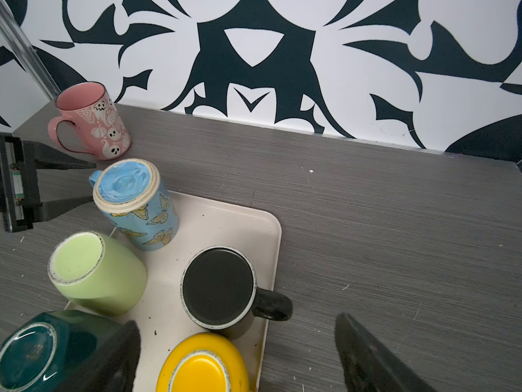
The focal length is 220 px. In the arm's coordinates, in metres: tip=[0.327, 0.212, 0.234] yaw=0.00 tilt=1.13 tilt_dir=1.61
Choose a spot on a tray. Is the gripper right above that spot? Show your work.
Tray: pixel (237, 217)
Spot straight below the gripper: (250, 360)
Error right in the image ≈ -0.015 m
Error up in the image ≈ 0.192 m
Image right, in the arm's axes = (cos(yaw), sin(yaw)) = (cos(0.00), sin(0.00)) = (1.000, 0.000)
Image up, in the arm's axes = (-sin(yaw), cos(yaw)) = (0.000, 1.000)
Move = error right × image right + error up × image up = -0.015 × (1.000, 0.000) + 0.192 × (0.000, 1.000) = (-0.015, 0.192) m
Goal = tip + move = (0.327, 0.212) + (-0.015, 0.192) = (0.312, 0.404) m
Length of the move = √((-0.015)² + 0.192²) = 0.193 m
Lined up (within 0.02 m)? 0.193 ≥ 0.02, so no
